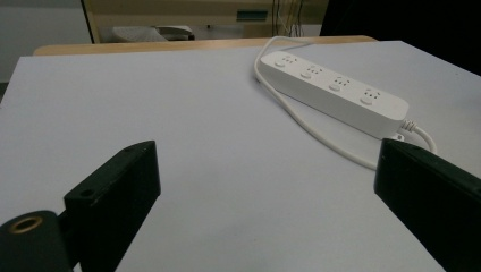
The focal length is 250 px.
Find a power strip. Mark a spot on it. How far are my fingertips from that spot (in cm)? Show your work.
Where the fingertips would meet: pixel (261, 152), depth ≈ 11.4 cm
Power strip: pixel (349, 100), depth ≈ 29.8 cm
Ahead = object depth - fingertip depth = 29.8 - 11.4 = 18.4 cm
Right of the fingertips ≈ 12.3 cm
Down from the fingertips ≈ -5.1 cm
Straight-line distance = sqrt(ahead^2 + right^2 + down^2) = sqrt(18.4^2 + 12.3^2 + (-5.1)^2) = 22.7 cm
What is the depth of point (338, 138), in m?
0.288
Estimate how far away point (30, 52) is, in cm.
115.7
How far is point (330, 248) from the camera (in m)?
0.185
